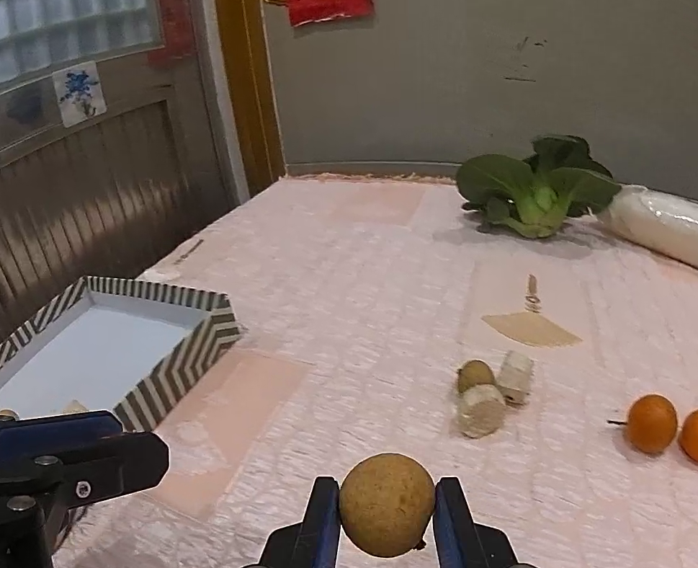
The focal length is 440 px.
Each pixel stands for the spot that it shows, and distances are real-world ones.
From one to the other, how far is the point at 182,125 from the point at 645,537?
80.5 centimetres

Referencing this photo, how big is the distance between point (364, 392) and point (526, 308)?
15.7cm

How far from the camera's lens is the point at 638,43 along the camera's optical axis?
52.3 cm

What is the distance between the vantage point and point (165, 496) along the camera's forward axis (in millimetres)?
217

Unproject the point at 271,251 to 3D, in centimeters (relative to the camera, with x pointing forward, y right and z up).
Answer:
(48.6, -8.5, 3.7)

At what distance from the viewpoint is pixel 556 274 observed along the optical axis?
0.381 metres

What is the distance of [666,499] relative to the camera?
0.170 metres

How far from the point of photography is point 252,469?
229mm

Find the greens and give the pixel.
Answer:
(541, 185)

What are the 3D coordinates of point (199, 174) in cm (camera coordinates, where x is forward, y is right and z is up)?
(76.2, -27.0, 20.8)

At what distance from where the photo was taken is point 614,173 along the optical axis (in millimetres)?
649

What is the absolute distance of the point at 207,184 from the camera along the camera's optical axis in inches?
30.98

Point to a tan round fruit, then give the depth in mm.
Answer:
(387, 515), 96 mm

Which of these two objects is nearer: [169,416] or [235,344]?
[169,416]

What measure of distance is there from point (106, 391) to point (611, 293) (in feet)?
1.423

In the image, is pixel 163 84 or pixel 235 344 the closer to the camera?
pixel 235 344

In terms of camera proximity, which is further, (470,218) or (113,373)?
(470,218)

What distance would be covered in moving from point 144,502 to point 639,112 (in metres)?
0.808

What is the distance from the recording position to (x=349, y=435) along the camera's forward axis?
0.801 feet
